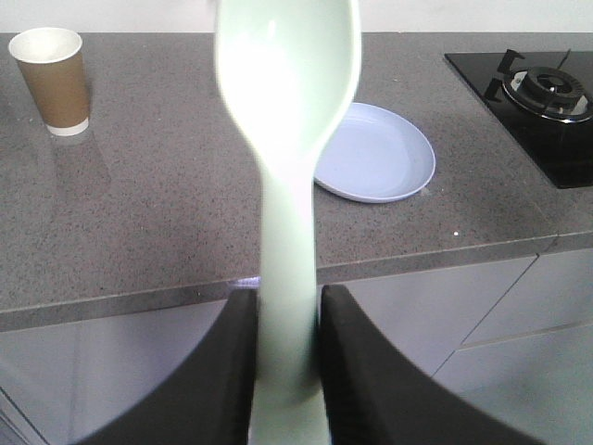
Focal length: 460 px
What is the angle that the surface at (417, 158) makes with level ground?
around 36°
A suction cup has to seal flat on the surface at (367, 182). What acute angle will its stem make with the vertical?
around 1°
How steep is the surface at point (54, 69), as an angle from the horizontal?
around 86°
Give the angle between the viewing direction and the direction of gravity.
around 41°
